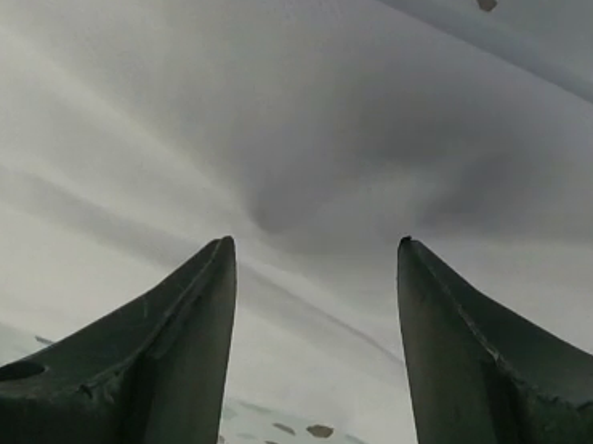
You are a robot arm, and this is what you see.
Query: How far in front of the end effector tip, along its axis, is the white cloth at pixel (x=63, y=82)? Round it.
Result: approximately 3 centimetres
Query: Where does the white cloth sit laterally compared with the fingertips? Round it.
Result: 6 centimetres left
